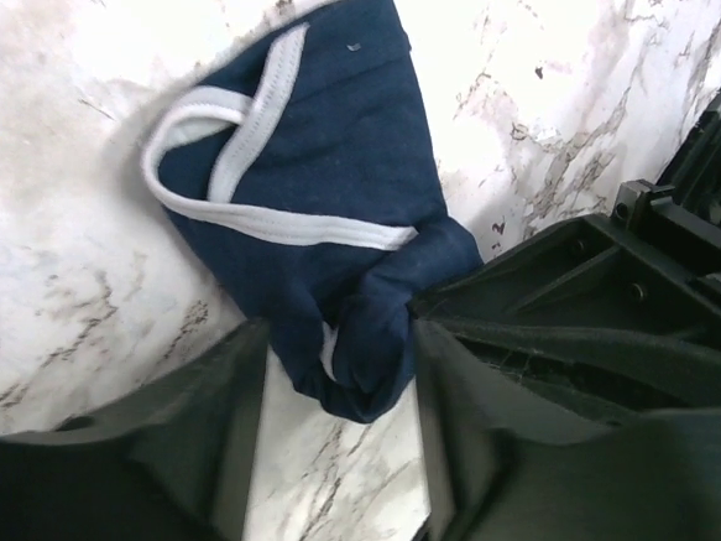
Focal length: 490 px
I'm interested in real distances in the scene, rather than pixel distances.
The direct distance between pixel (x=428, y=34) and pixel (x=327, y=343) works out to 12.6cm.
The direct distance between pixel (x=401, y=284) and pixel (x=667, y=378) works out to 8.7cm.
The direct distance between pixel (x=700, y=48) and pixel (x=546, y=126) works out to 20.2cm.
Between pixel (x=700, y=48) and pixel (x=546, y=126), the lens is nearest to pixel (x=546, y=126).
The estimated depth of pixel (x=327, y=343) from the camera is 16.3cm.
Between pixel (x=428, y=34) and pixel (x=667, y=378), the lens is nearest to pixel (x=667, y=378).
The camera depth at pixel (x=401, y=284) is 17.3cm.
